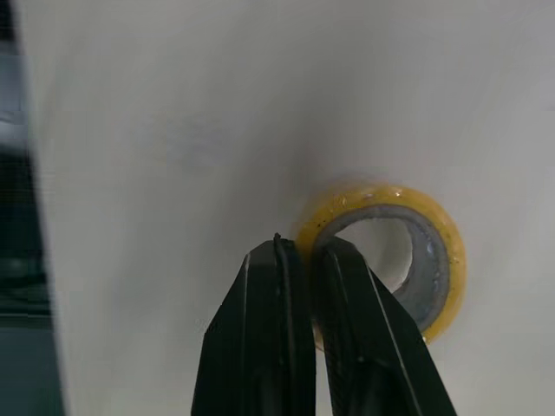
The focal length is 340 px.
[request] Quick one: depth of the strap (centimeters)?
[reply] The camera can't see the strap from here.
[request] dist the yellow tape roll at pixel 436,245 to point 333,307 (centimeters)?
[reply] Roughly 4.2cm.
